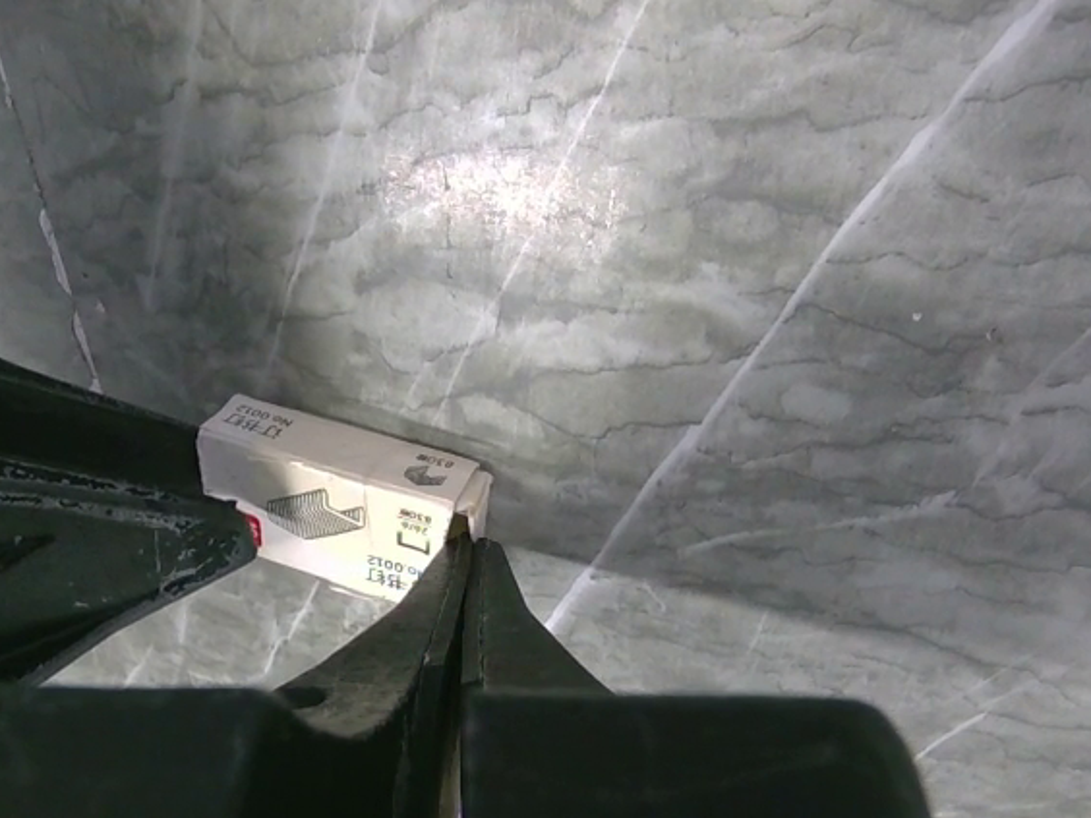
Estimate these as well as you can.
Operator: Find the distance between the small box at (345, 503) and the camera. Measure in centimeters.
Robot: 14.5
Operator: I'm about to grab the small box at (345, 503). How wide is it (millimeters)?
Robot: 32
